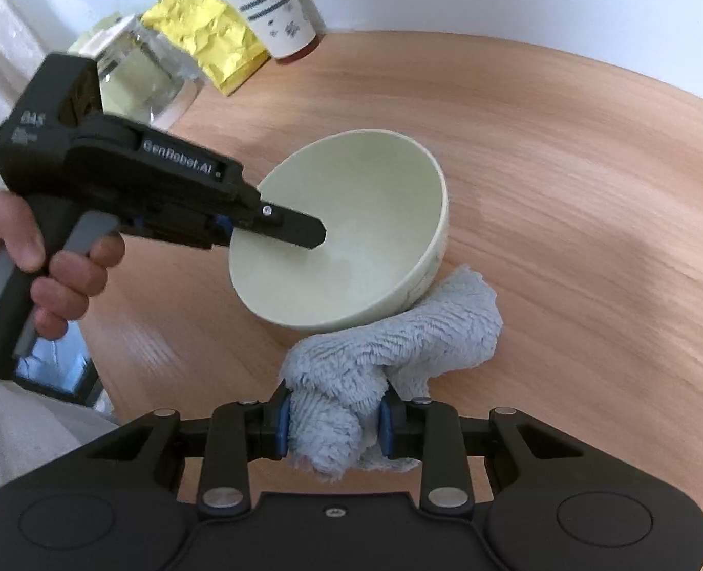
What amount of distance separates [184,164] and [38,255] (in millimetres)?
85

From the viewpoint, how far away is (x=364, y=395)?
0.110m

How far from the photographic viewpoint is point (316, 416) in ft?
0.356

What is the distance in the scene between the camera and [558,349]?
0.547 ft

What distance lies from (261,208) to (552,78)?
0.830ft

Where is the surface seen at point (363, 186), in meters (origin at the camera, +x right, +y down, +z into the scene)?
(0.006, -0.054, 0.204)

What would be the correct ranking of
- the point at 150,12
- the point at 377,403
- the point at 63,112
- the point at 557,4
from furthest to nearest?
the point at 150,12 > the point at 557,4 > the point at 63,112 > the point at 377,403

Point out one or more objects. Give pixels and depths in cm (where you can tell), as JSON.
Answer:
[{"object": "clear container", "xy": [135, 77]}, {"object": "patterned paper cup", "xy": [263, 0], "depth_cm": 33.6}, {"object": "crumpled yellow bag", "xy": [207, 36], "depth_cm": 39.7}, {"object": "bunched grey-blue fluffy cloth", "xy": [391, 343], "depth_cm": 12.1}]

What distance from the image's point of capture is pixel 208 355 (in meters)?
0.257

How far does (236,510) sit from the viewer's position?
0.172 feet

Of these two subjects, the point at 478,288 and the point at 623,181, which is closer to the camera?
the point at 478,288

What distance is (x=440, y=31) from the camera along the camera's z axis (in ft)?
1.093

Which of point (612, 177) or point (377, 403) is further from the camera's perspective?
point (612, 177)

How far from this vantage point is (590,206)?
0.191 m

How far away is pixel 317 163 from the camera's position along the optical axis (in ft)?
0.690

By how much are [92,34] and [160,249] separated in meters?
0.454

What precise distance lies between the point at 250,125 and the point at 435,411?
0.383m

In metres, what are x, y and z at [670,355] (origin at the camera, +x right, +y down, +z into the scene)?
(0.158, 0.032, 0.138)
